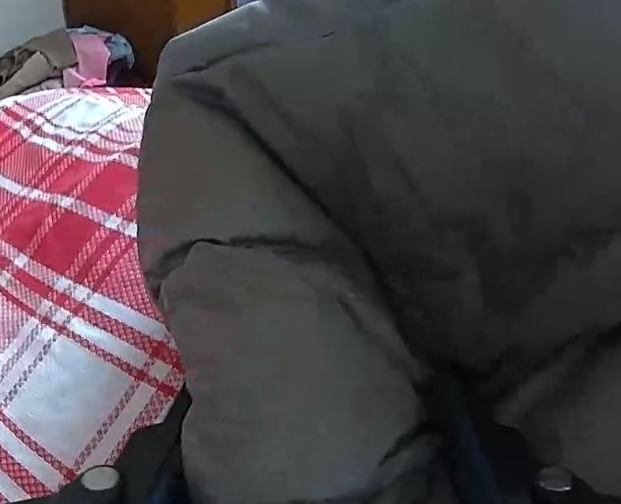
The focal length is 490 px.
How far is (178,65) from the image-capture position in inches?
4.49

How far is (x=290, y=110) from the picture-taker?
103 millimetres

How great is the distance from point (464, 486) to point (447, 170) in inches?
2.42

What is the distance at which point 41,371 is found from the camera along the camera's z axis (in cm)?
14.6

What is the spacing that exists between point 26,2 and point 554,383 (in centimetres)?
160.1

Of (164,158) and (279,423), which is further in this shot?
(164,158)

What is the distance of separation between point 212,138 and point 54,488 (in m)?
0.108

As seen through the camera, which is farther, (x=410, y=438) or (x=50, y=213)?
(x=50, y=213)

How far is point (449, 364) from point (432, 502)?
0.032 metres

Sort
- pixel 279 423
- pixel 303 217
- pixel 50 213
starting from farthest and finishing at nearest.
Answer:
1. pixel 50 213
2. pixel 303 217
3. pixel 279 423

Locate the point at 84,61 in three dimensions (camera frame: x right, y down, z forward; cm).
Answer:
(-59.9, -50.1, 111.6)

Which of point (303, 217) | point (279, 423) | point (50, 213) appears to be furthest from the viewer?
point (50, 213)

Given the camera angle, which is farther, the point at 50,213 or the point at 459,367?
the point at 50,213

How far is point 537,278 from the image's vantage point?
0.094m

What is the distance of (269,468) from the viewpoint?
0.077 meters

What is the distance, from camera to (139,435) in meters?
0.086

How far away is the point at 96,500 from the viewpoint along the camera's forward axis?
65 millimetres

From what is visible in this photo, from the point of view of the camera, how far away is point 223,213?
0.102 metres

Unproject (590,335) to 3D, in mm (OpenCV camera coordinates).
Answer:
(59, 18, 90)

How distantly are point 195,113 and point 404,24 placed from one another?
0.174ft

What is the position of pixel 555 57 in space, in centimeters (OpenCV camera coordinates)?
(4.9, -4.0, 8.4)

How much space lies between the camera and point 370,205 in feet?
0.336

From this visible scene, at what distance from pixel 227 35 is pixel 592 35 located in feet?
0.273
